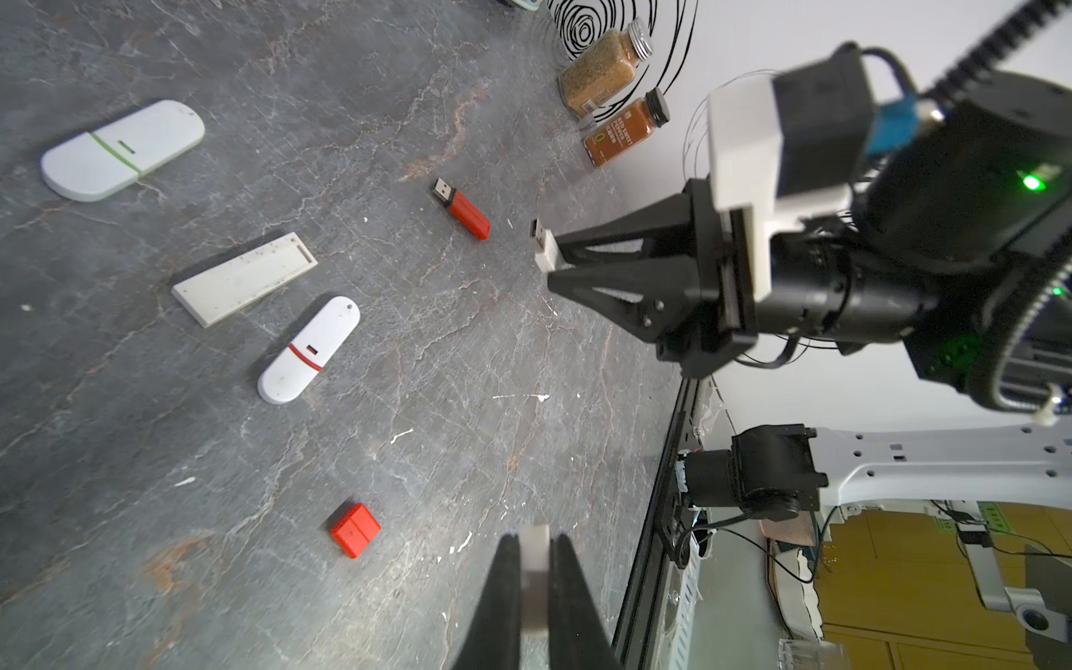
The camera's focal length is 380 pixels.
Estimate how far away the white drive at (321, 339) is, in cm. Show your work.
Actual size: about 6.1 cm
Opposite edges: (266, 400), (354, 303)
Apparent size = sqrt((354 - 266)^2 + (400 - 303)^2) = 131 px
Depth = focal length * actual size / apparent size = 380 * 6.1 / 131 = 17.7 cm
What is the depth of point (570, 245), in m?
0.222
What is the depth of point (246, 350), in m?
0.166
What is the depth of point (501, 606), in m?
0.069
